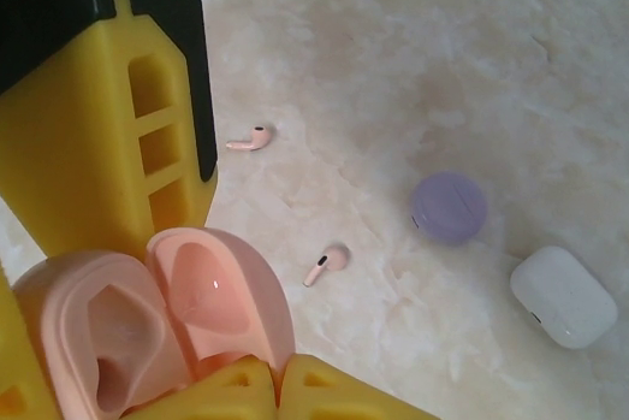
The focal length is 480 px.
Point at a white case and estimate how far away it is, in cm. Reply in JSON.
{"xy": [562, 295], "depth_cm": 28.5}
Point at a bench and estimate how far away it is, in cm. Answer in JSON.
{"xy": [432, 29], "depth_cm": 38.0}
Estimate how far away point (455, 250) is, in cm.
31.7
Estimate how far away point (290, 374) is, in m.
0.08
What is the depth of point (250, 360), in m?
0.09
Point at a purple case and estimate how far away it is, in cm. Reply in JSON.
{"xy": [449, 206], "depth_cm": 30.7}
